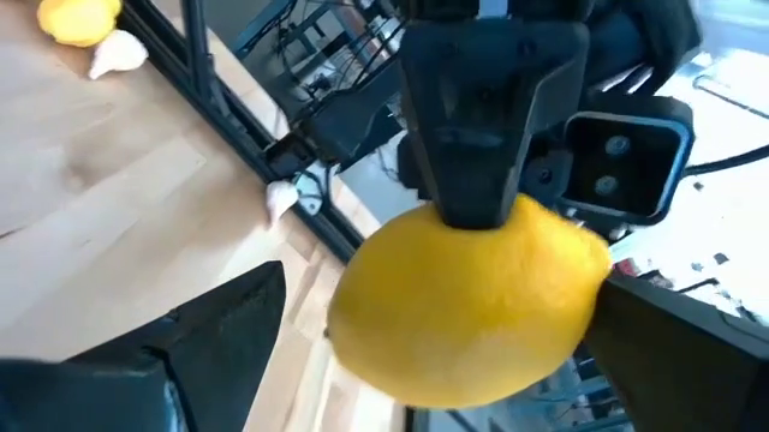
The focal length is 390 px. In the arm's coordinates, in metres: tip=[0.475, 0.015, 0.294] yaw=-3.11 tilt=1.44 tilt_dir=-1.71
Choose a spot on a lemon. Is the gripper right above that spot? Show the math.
Lemon: pixel (460, 307)
Going straight down, the gripper lands at: (420, 280)
Offset right in the image ≈ -0.005 m (measured in the arm's xy plane; from this camera angle, the point appears right of the landing spot)
Offset up in the image ≈ -0.020 m
Image right, in the arm's axes = (cos(yaw), sin(yaw)) = (cos(-3.11), sin(-3.11)) = (-1.000, -0.032)
Image up, in the arm's axes = (-sin(yaw), cos(yaw)) = (0.032, -1.000)
Move = offset right * image right + offset up * image up = -0.005 * (-1.000, -0.032) + (-0.020) * (0.032, -1.000) = (0.004, 0.020) m
Target = tip + move = (0.475, 0.015) + (0.004, 0.020) = (0.479, 0.035) m
Length of the move = sqrt(0.004^2 + 0.020^2) = 0.02040 m
Lined up (within 0.02 m)? 0.02040 >= 0.02, so no
